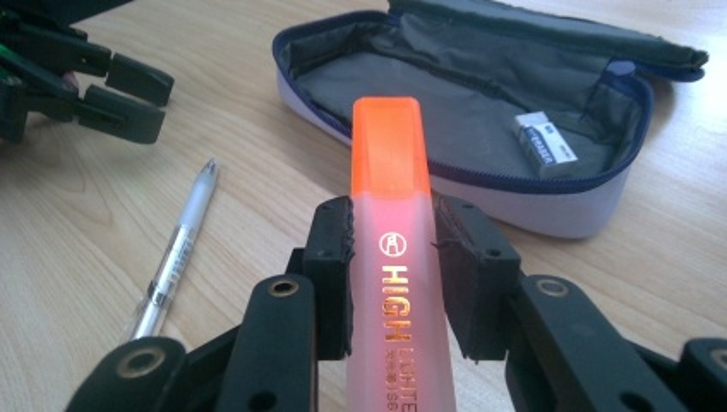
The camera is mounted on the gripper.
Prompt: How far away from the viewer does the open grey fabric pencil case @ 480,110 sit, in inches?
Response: Roughly 9.5 in.

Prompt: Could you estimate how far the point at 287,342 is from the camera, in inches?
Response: I'd estimate 2.2 in.

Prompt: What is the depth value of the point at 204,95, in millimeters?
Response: Around 286 mm.

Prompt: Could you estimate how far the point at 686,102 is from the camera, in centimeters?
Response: Around 24.6 cm.

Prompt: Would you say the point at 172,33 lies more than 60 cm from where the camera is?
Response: no

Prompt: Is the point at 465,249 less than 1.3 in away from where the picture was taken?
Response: no

